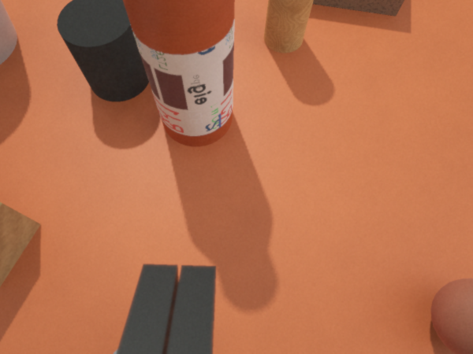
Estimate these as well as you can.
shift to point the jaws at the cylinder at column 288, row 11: Right 2.0 inches, up 1.8 inches
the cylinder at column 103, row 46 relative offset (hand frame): Left 2.4 inches, up 1.2 inches, forward 5.9 inches
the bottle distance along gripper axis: 3.8 inches
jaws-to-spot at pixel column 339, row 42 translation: Right 3.9 inches, up 0.8 inches, forward 8.9 inches
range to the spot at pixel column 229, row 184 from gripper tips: 5.5 inches
